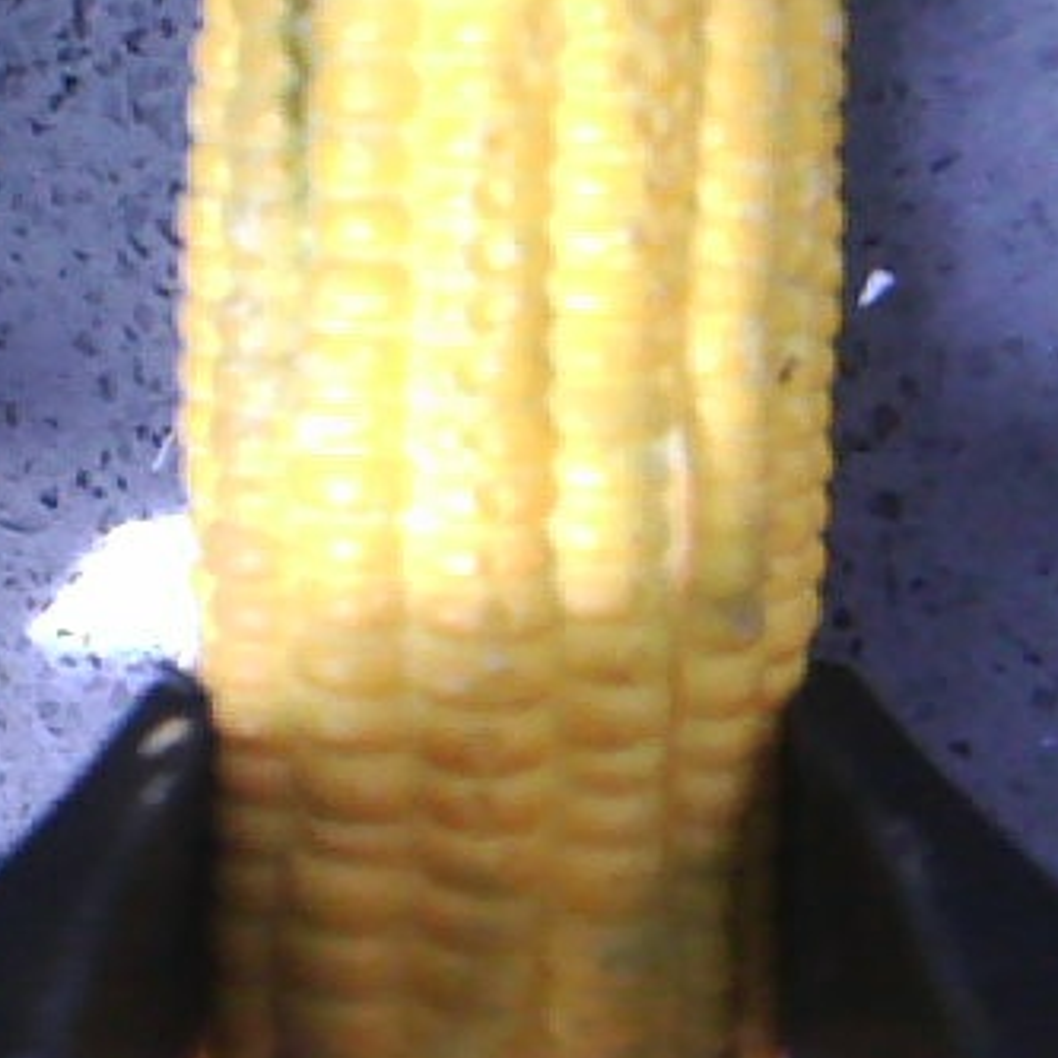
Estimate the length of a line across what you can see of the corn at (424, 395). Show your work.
Actual size ~ 4.5 cm
Opposite edges: (187, 393), (829, 399)
Apparent size = sqrt((829 - 187)**2 + (399 - 393)**2) = 642 px
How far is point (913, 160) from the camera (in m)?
0.140
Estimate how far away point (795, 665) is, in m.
0.109
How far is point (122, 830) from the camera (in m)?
0.092
